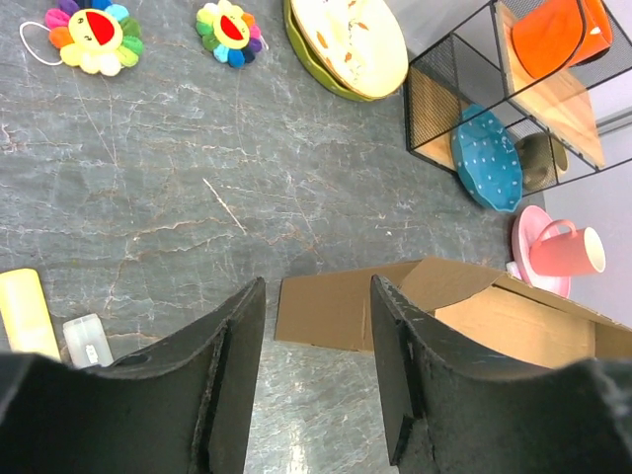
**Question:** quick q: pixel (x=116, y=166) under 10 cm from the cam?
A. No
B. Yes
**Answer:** A. No

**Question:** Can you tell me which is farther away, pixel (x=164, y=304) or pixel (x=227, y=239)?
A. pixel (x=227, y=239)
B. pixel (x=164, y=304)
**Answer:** A. pixel (x=227, y=239)

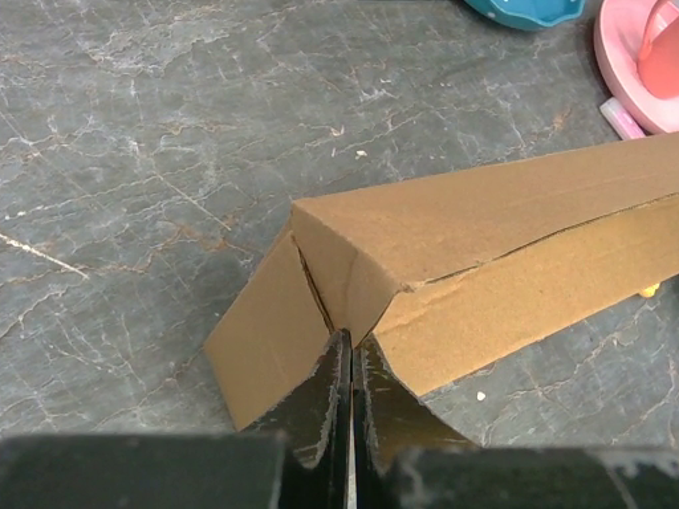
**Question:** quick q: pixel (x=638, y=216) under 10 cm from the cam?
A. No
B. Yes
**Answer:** A. No

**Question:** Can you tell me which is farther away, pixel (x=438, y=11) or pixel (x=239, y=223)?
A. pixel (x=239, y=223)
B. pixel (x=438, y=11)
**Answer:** B. pixel (x=438, y=11)

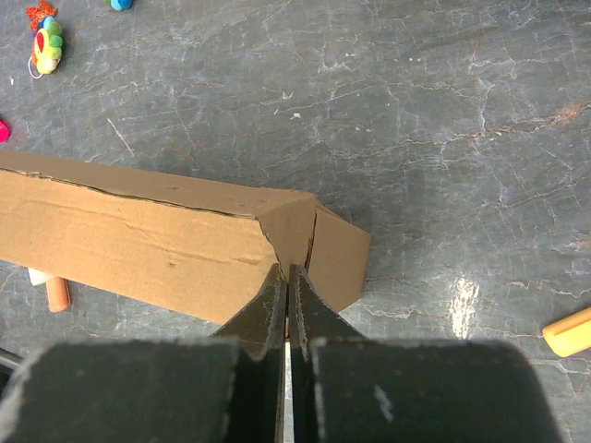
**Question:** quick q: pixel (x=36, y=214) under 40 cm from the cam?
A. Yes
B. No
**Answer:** A. Yes

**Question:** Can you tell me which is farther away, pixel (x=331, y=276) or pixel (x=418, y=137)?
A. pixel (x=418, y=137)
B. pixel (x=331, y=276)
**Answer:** A. pixel (x=418, y=137)

